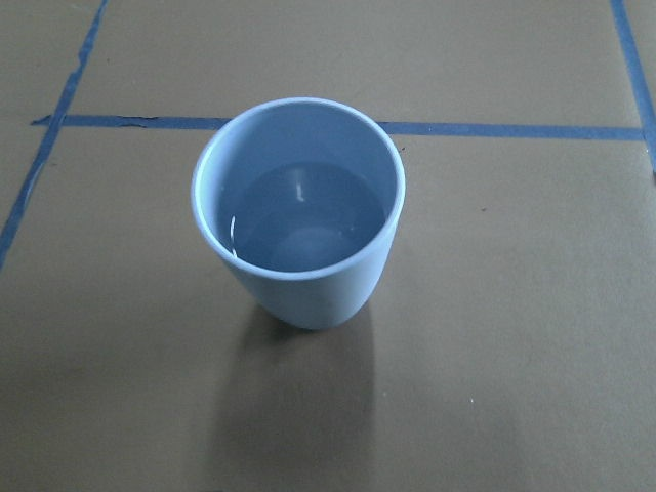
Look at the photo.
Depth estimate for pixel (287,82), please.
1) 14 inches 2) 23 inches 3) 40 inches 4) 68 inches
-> 1
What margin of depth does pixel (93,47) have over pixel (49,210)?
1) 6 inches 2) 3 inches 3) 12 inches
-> 2
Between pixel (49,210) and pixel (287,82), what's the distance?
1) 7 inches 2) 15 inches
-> 1
